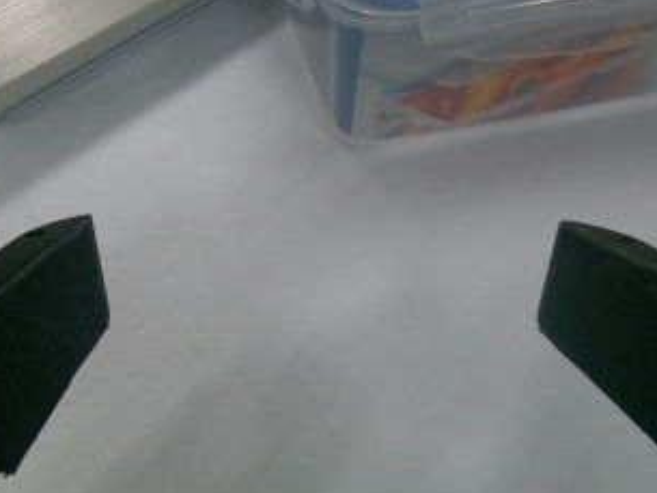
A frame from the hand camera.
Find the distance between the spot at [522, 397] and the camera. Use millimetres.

137

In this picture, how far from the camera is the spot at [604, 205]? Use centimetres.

17.3

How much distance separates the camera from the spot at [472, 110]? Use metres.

0.182

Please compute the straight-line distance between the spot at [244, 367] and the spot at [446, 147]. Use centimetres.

11.3

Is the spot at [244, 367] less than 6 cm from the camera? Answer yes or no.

no

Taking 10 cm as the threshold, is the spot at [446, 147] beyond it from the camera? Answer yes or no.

yes

